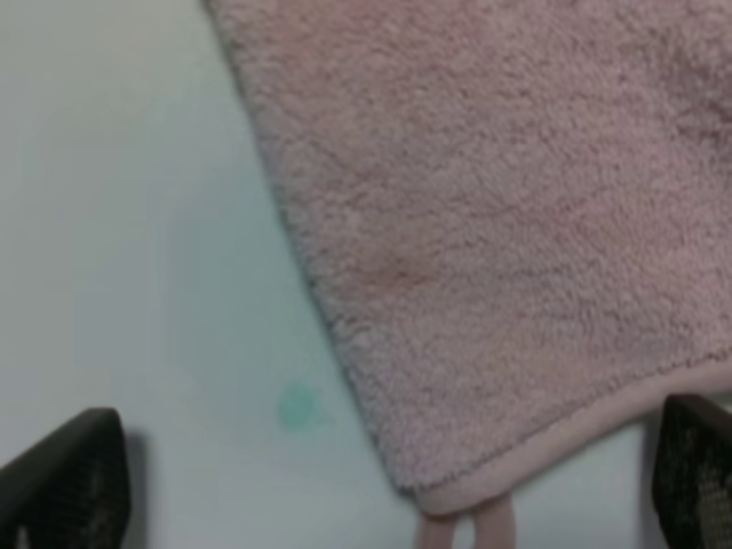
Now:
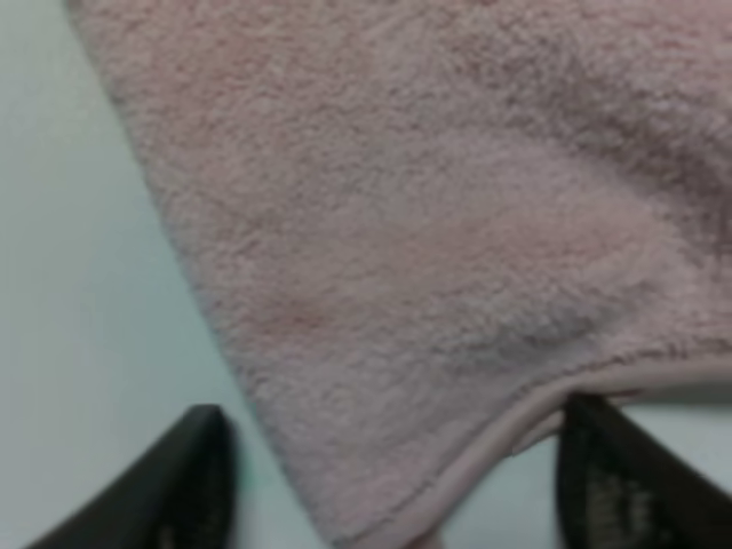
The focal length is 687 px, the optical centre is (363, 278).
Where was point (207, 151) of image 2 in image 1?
[322, 102]
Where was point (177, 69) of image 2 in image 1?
[300, 19]
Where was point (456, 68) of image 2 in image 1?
[574, 42]
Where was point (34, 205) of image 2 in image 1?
[142, 144]
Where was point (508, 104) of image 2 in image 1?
[619, 81]
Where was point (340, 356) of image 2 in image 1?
[435, 311]
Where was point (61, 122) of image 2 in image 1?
[174, 65]
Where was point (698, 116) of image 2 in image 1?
out of view
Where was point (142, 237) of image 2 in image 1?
[244, 184]
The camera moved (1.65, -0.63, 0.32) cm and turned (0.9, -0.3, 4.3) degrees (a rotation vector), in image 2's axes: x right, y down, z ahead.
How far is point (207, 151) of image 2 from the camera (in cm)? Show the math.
In image 1: (322, 102)
Lens distortion: small
Without the rotation = (322, 102) rotated by (-0.9, 0.3, -4.3) degrees = (313, 117)
Shift in x = 313 - 207 = 106 px
Pixels from centre = 313 - 363 = -50 px
Depth = (focal length * move right - pixels from centre * move ahead) / shift = (687 * 1.65 - (-50) * 0.32) / 106 = (1133.55 - (-16)) / 106 = 1149.55 / 106 = 10.8 cm
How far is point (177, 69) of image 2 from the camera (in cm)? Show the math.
In image 1: (300, 19)
Lens distortion: small
Without the rotation = (300, 19) rotated by (-0.9, 0.3, -4.3) degrees = (285, 37)
Shift in x = 285 - 177 = 108 px
Pixels from centre = 285 - 363 = -78 px
Depth = (focal length * move right - pixels from centre * move ahead) / shift = (687 * 1.65 - (-78) * 0.32) / 108 = (1133.55 - (-24.96)) / 108 = 1158.51 / 108 = 10.7 cm
